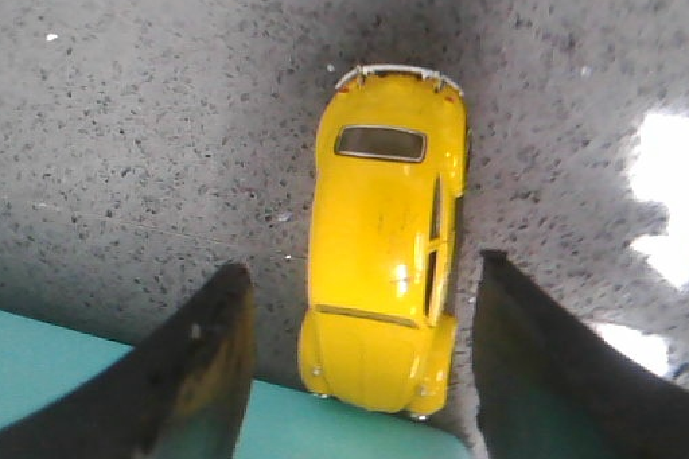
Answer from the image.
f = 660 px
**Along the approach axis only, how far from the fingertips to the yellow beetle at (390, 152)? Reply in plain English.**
The approach depth from the fingertips to the yellow beetle at (390, 152) is about 63 mm.

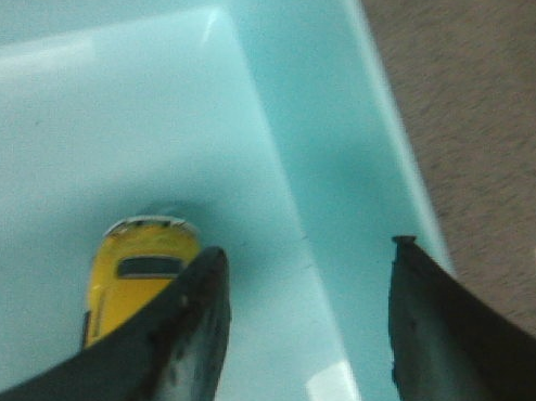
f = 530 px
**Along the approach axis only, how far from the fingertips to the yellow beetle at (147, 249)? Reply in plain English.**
The approach depth from the fingertips to the yellow beetle at (147, 249) is about 89 mm.

